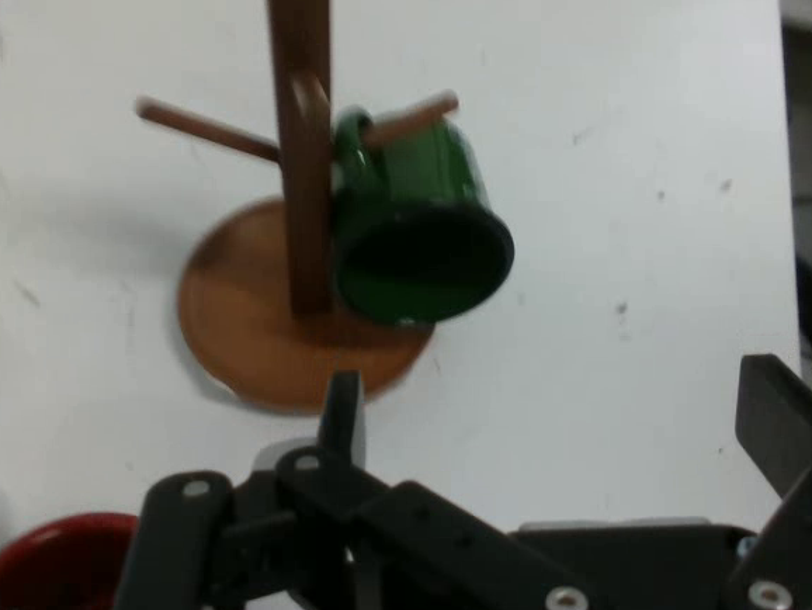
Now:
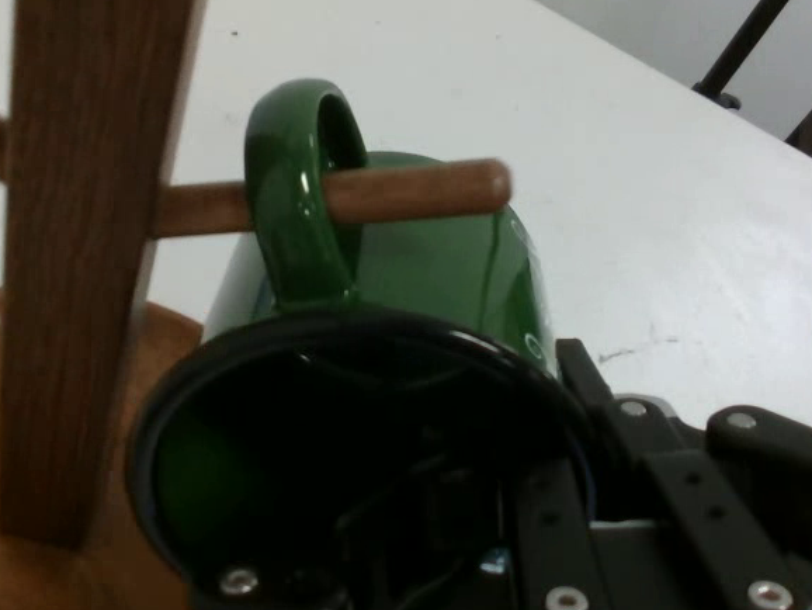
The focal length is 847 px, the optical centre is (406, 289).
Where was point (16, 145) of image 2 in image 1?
[281, 145]
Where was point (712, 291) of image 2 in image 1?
[645, 69]
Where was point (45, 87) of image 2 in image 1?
[288, 122]
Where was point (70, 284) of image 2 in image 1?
[307, 188]
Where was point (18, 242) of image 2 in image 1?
[286, 179]
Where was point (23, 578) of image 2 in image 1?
[310, 329]
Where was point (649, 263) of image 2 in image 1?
[597, 65]
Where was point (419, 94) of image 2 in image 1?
[413, 1]
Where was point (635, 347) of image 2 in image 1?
[596, 125]
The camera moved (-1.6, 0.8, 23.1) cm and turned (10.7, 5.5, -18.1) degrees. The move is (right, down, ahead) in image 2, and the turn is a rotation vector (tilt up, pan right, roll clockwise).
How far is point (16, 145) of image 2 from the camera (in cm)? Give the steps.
Match in image 1: (281, 145)
Lens distortion: small
Corrected for the turn = (281, 145) rotated by (-10.7, -5.5, 18.1) degrees = (227, 257)
Disparity in x = 227 - 16 = 211 px
Pixels from centre = 227 - 406 = -179 px
Depth = (focal length · move right - pixels from centre · move ahead) / disparity = (847 · (-1.6) - (-179) · 23.1) / 211 = (-1355.2 - (-4134.9)) / 211 = 2779.7 / 211 = 13.2 cm
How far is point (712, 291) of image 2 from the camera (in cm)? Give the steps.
Match in image 1: (645, 69)
Lens distortion: small
Corrected for the turn = (645, 69) rotated by (-10.7, -5.5, 18.1) degrees = (585, 301)
Disparity in x = 585 - 712 = -127 px
Pixels from centre = 585 - 406 = 179 px
Depth = (focal length · move right - pixels from centre · move ahead) / disparity = (847 · (-1.6) - 179 · 23.1) / (-127) = (-1355.2 - 4134.9) / (-127) = -5490.1 / (-127) = 43.2 cm
